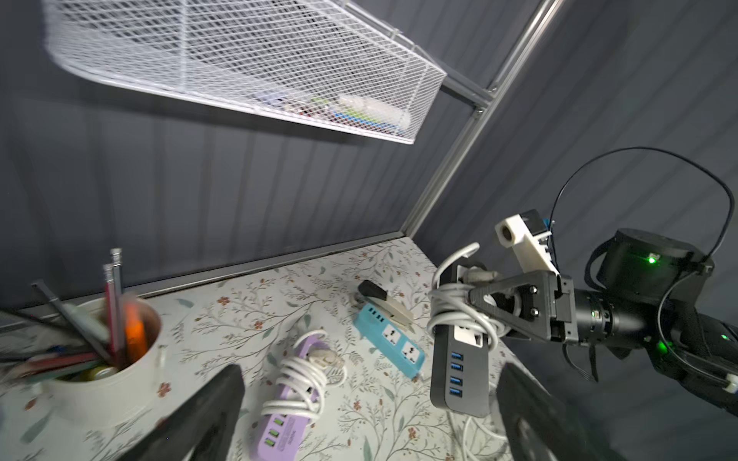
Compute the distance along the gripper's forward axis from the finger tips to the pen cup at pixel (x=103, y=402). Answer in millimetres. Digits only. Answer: 102
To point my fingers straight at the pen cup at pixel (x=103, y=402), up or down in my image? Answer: down
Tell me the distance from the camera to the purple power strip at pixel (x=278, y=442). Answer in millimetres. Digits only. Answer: 315
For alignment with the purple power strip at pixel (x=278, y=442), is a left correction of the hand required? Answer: yep
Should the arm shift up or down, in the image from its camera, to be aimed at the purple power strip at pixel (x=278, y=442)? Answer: down
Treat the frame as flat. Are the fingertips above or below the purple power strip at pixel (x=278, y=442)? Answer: above
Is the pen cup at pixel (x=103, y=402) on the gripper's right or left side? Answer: left
